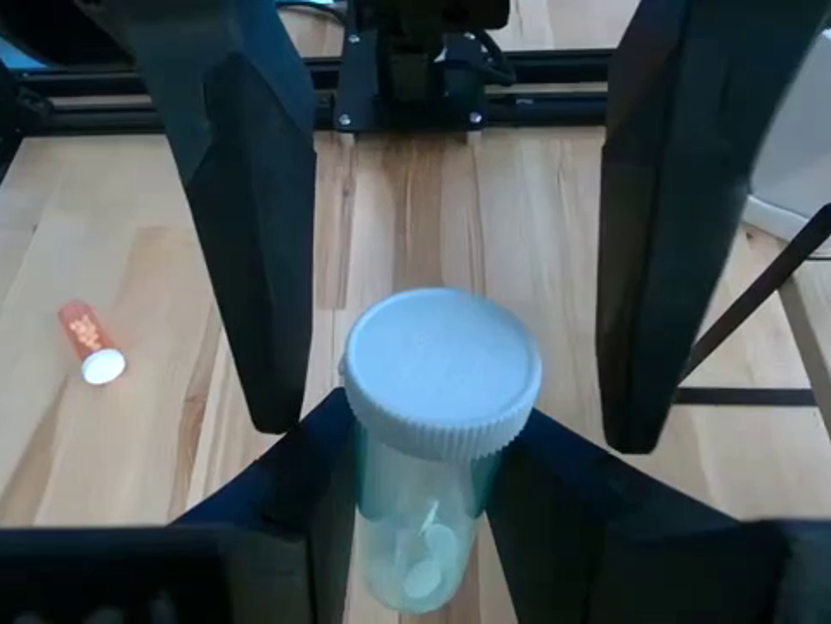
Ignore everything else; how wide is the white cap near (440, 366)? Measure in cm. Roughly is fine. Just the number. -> 3
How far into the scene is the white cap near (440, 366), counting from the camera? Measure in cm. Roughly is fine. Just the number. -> 8
